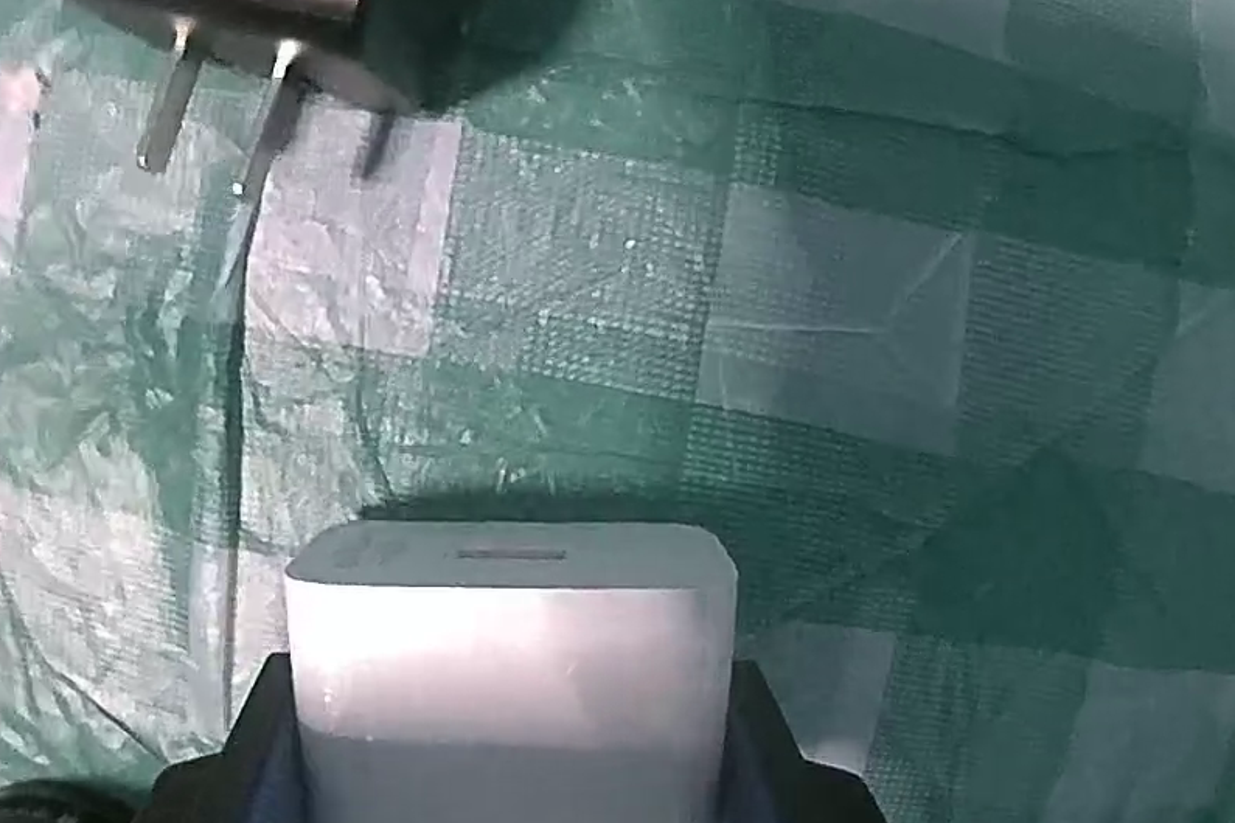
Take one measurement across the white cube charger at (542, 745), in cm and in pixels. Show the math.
Physical size ≈ 4.6 cm
Opposite edges: (302, 744), (720, 747)
Size in pixels = sqrt((720 - 302)^2 + (747 - 744)^2) = 418 px
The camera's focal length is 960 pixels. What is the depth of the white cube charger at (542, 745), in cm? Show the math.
Distance from the camera = focal length * physical size / size in pixels = 960 * 4.6 / 418 = 10.6 cm
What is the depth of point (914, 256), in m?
0.112
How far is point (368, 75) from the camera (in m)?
0.091
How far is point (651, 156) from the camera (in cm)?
11.2
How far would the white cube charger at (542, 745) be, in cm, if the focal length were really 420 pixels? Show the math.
Distance from the camera = focal length * physical size / size in pixels = 420 * 4.6 / 418 = 4.6 cm
